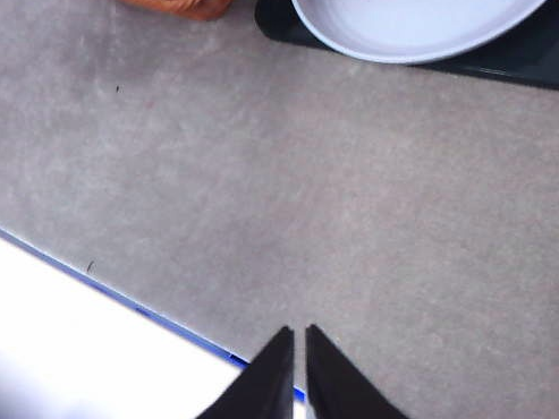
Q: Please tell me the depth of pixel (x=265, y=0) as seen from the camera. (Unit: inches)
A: 16.2 inches from the camera.
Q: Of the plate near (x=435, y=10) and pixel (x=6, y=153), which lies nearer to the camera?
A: The closer one is the plate near (x=435, y=10).
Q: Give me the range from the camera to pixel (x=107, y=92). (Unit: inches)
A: It's about 17.9 inches away.
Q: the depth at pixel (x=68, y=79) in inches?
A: About 19.0 inches from the camera.
